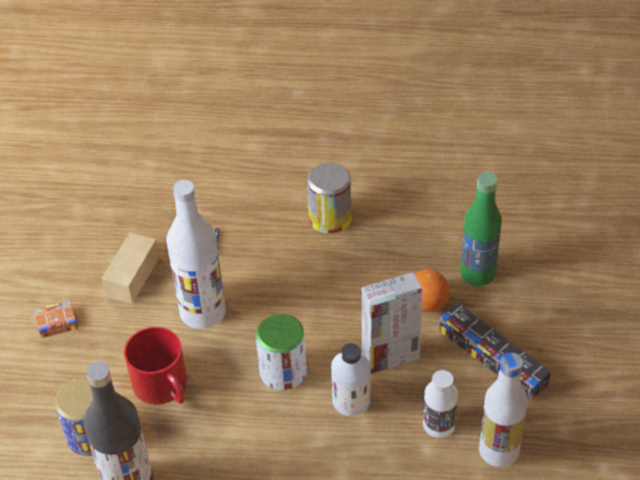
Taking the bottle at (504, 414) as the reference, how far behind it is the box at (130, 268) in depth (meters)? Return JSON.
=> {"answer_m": 0.31}
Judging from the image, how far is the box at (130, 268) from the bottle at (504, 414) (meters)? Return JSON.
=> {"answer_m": 0.69}
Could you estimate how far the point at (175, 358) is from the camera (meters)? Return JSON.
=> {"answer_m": 2.09}
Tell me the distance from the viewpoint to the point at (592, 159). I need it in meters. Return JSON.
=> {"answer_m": 2.37}
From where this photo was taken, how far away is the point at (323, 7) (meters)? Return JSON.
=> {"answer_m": 2.67}
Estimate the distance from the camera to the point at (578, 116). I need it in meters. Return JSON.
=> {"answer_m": 2.45}
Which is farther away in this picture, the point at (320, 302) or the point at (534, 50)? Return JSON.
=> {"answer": "point at (534, 50)"}
